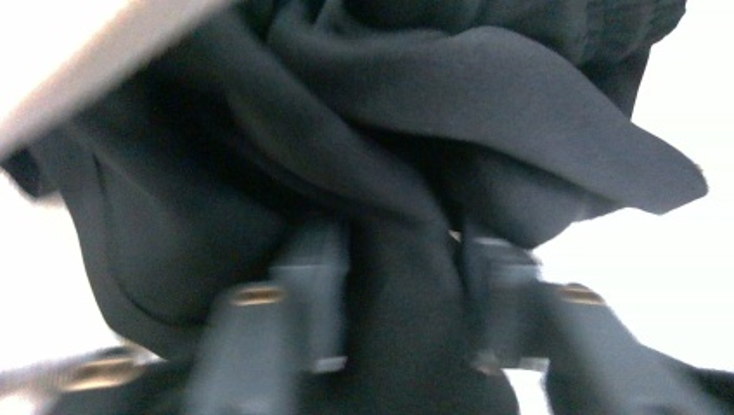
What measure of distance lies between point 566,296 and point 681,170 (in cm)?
5.4

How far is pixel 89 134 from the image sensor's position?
0.082 meters

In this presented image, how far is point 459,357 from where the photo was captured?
0.275 feet

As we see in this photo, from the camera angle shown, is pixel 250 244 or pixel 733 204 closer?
pixel 250 244

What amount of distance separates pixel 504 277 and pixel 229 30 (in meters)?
0.072

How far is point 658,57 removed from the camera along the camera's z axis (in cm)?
18.0

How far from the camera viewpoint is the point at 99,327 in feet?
0.311

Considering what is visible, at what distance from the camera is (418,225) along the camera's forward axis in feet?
0.273

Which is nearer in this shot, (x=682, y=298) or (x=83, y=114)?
(x=83, y=114)

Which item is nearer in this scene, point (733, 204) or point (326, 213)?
point (326, 213)

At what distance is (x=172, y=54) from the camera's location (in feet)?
0.256

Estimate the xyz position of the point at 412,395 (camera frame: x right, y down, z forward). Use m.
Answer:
(0.010, 0.043, 0.086)

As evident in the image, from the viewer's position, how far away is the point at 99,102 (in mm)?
82

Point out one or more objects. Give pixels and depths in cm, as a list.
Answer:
- crumpled cloth garment [407,163]: 8.5 cm

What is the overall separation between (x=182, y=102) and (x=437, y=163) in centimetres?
6.0

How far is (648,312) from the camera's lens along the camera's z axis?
107 mm

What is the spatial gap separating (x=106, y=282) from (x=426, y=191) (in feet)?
0.278

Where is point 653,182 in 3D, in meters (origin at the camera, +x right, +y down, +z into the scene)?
(0.069, -0.006, 0.089)
